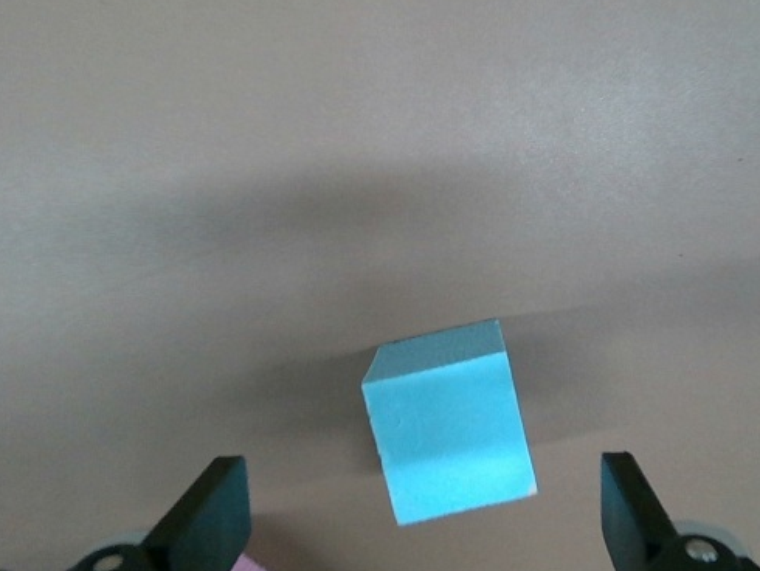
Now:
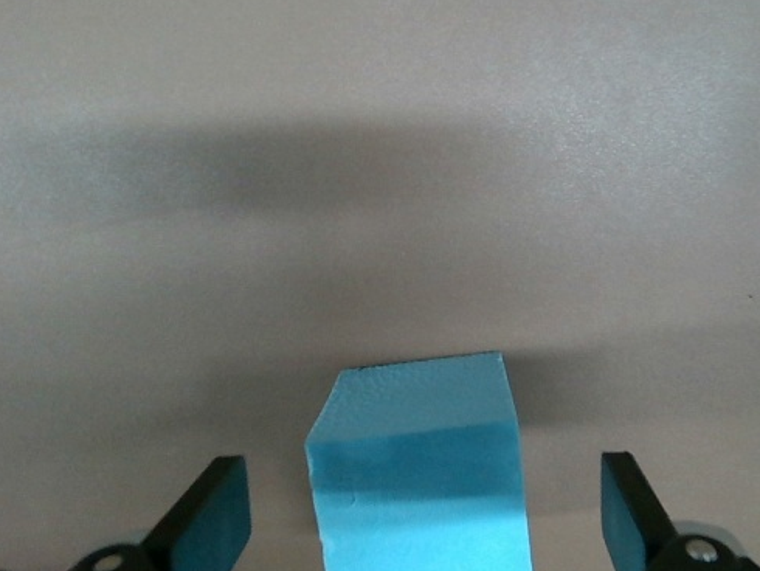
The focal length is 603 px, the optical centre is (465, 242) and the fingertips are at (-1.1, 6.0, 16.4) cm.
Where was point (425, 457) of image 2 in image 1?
[446, 386]
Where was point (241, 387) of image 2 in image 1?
[305, 366]
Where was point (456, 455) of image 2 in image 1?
[468, 382]
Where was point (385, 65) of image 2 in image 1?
[388, 117]
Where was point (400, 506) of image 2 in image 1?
[432, 422]
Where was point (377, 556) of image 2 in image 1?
[420, 461]
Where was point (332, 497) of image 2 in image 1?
[384, 421]
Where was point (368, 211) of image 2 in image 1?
[386, 224]
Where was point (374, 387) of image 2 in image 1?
[406, 350]
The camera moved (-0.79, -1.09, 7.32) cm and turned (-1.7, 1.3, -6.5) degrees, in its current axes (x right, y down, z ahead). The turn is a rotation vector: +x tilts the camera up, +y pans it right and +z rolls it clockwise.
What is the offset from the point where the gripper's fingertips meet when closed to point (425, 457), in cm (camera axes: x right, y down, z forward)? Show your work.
In image 1: (446, 386)
Lens distortion: small
With the camera's turn undone = (446, 386) rotated by (1.7, -1.3, 6.5) degrees = (417, 364)
Disparity in y = 364 - 457 = -93 px
Pixels from centre = 364 - 242 = 122 px
Depth = (focal length * move down - pixels from centre * move ahead) / disparity = (603 * (-1.09) - 122 * 7.32) / (-93) = (-657.27 - 893.04) / (-93) = -1550.31 / (-93) = 16.7 cm
Right of the camera = (x - centre x) * depth / focal length = (425 - 465) * 16.7 / 603 = -1.1 cm
Down from the camera = (y - centre y) * depth / focal length = (457 - 242) * 16.7 / 603 = 6.0 cm
Offset = (right, down, depth) - fingertips = (-1.1, 6.0, 16.7) - (-1.1, 6.0, 16.4) = (0.0, 0.0, 0.3) cm
Between the fingers? yes
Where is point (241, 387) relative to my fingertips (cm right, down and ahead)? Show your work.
In image 1: (305, 366)
Lens distortion: small
With the camera's turn undone = (305, 366) rotated by (1.7, -1.3, 6.5) degrees = (279, 329)
Disparity in y = 329 - 387 = -58 px
Pixels from centre = 329 - 242 = 87 px
Depth = (focal length * move down - pixels from centre * move ahead) / disparity = (603 * (-1.09) - 87 * 7.32) / (-58) = (-657.27 - 636.84) / (-58) = -1294.11 / (-58) = 22.3 cm
Right of the camera = (x - centre x) * depth / focal length = (241 - 465) * 22.3 / 603 = -8.3 cm
Down from the camera = (y - centre y) * depth / focal length = (387 - 242) * 22.3 / 603 = 5.4 cm
Offset = (right, down, depth) - fingertips = (-8.3, 5.4, 22.3) - (-1.1, 6.0, 16.4) = (-7.2, -0.6, 5.9) cm
Between the fingers? no
